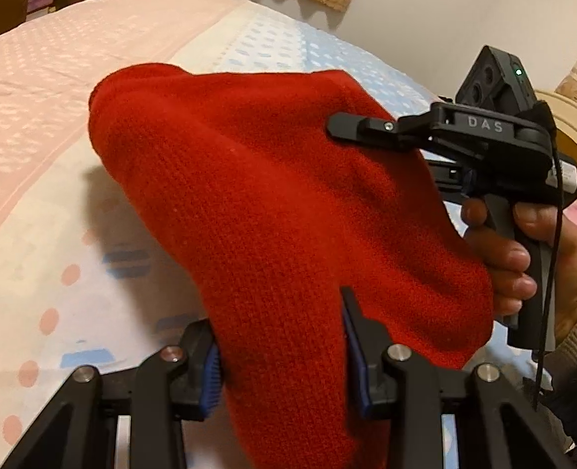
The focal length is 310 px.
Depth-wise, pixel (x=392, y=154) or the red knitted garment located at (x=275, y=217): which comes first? The red knitted garment located at (x=275, y=217) is in front.
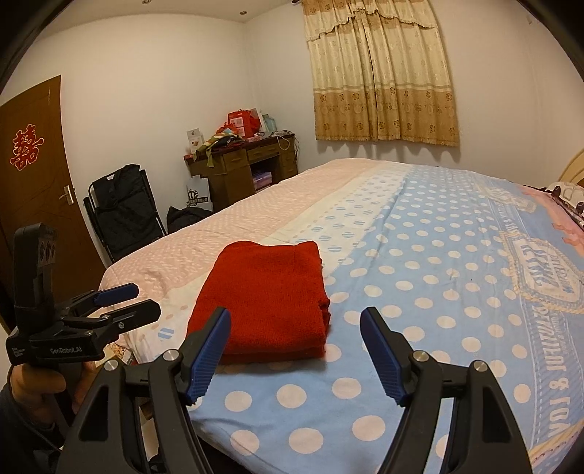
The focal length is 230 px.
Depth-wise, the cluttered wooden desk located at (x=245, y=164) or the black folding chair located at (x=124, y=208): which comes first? The black folding chair is in front.
